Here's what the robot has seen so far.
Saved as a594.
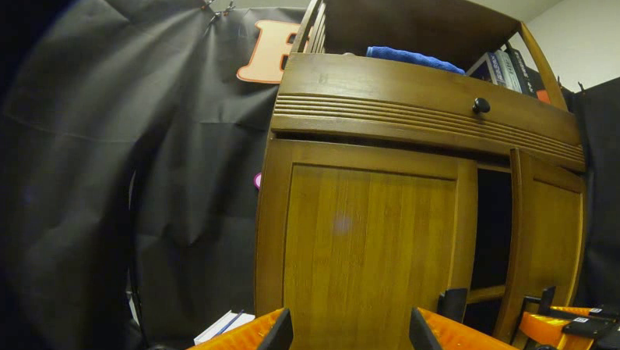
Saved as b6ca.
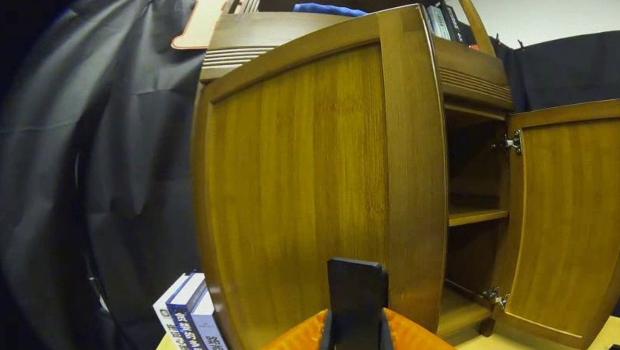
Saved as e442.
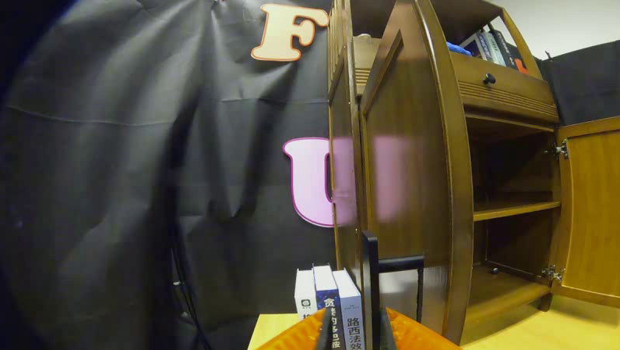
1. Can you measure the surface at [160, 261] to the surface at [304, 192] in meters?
0.438
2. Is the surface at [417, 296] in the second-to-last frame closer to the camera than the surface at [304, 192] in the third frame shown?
Yes
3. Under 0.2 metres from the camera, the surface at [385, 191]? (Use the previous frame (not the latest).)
Yes
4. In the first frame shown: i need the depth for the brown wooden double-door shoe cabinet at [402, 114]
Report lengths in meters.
0.286
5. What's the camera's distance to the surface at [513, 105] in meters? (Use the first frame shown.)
0.284
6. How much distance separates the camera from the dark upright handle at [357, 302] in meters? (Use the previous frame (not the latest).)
0.112
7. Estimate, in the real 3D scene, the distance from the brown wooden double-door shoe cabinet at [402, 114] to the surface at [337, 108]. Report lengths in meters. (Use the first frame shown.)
0.080
